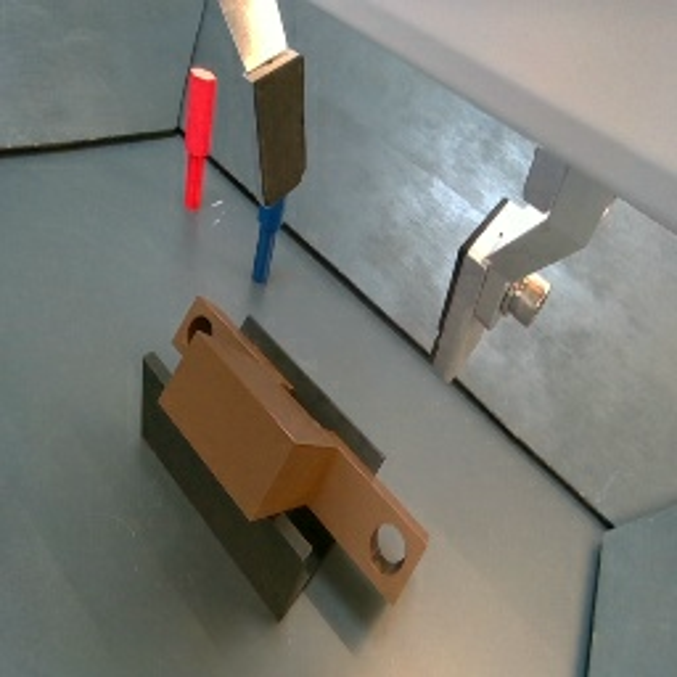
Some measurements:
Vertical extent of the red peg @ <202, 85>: 9.8cm
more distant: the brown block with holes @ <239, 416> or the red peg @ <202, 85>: the red peg
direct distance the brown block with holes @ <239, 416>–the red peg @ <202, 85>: 28.4cm
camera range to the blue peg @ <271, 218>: 35.1cm
